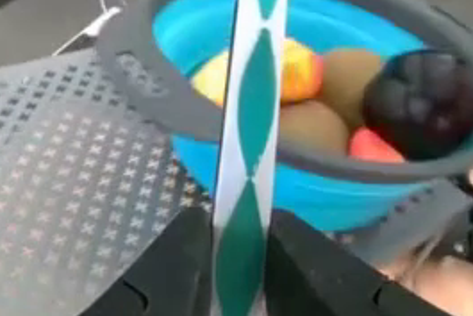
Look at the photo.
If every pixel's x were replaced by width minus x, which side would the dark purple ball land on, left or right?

left

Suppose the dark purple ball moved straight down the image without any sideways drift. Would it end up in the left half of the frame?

no

